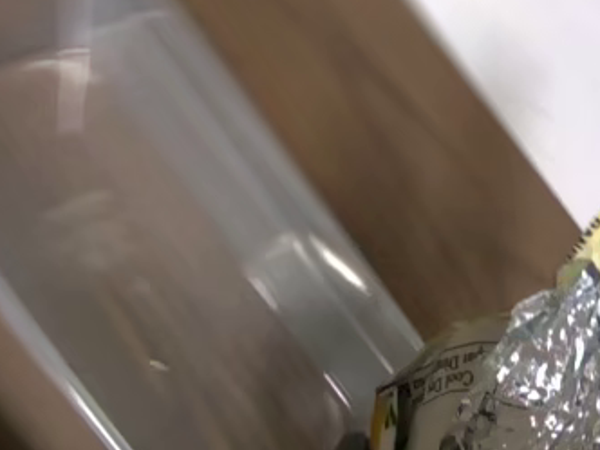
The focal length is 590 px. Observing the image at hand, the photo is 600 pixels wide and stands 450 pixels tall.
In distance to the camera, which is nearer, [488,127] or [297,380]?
[297,380]

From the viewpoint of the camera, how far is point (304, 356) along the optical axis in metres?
0.36

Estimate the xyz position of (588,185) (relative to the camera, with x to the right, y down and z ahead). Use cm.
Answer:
(22.9, -3.2, 44.2)

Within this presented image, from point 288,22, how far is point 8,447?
12.59 inches

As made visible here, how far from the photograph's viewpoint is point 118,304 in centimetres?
33.0

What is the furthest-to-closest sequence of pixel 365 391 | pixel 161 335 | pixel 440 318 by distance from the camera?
1. pixel 440 318
2. pixel 365 391
3. pixel 161 335

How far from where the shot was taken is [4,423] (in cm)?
29.4

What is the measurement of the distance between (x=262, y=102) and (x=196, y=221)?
0.330 ft

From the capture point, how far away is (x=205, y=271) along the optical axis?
353mm

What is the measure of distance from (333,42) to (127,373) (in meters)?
0.28

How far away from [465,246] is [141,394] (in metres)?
0.25

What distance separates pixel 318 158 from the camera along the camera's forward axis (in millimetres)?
410

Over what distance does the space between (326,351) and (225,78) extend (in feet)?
0.63

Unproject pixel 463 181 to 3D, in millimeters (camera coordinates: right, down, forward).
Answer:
(129, -34, 451)

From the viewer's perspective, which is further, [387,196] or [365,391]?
[387,196]

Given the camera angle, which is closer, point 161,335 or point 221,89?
point 161,335

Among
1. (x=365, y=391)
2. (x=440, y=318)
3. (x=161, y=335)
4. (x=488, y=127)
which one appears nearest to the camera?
(x=161, y=335)

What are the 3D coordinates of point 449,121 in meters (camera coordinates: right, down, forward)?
(0.121, -0.083, 0.466)

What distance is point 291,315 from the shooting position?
36.2 cm

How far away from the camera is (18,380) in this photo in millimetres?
303

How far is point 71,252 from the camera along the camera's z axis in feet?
1.09

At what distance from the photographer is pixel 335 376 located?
35.8 cm

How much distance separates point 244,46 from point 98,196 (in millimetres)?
149
